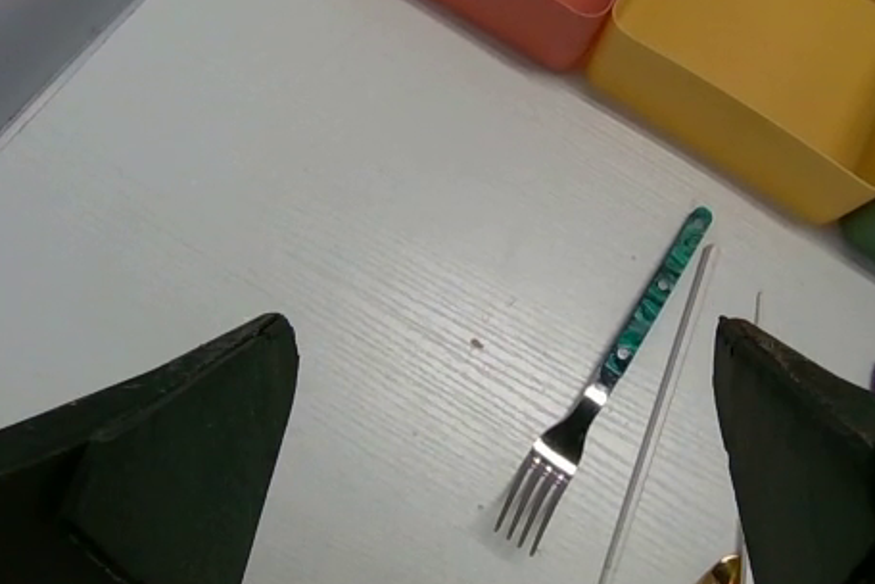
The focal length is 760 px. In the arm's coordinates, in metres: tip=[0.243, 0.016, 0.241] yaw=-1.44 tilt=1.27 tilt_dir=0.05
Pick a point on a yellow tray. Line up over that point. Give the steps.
Yellow tray: at (780, 33)
Going straight down, the gripper lands at: (396, 455)
Error right in the image ≈ 0.231 m
Error up in the image ≈ 0.274 m
Image right, in the arm's axes = (cos(yaw), sin(yaw)) = (cos(-1.44), sin(-1.44)) = (0.130, -0.991)
Image up, in the arm's axes = (-sin(yaw), cos(yaw)) = (0.991, 0.130)
Move = error right * image right + error up * image up = 0.231 * (0.130, -0.991) + 0.274 * (0.991, 0.130) = (0.302, -0.193) m
Goal = tip + move = (0.243, 0.016) + (0.302, -0.193) = (0.545, -0.177) m
Length of the move = sqrt(0.302^2 + (-0.193)^2) = 0.358 m
Lined up already (within 0.02 m)? 0.358 >= 0.02, so no
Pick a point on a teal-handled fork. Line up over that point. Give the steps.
Teal-handled fork: at (540, 481)
Going straight down, the gripper lands at: (396, 455)
Error right in the image ≈ 0.070 m
Error up in the image ≈ -0.011 m
Image right, in the arm's axes = (cos(yaw), sin(yaw)) = (cos(-1.44), sin(-1.44)) = (0.130, -0.991)
Image up, in the arm's axes = (-sin(yaw), cos(yaw)) = (0.991, 0.130)
Move = error right * image right + error up * image up = 0.070 * (0.130, -0.991) + (-0.011) * (0.991, 0.130) = (-0.002, -0.071) m
Goal = tip + move = (0.243, 0.016) + (-0.002, -0.071) = (0.241, -0.055) m
Length of the move = sqrt((-0.002)^2 + (-0.071)^2) = 0.071 m
Lined up already (within 0.02 m)? 0.071 >= 0.02, so no
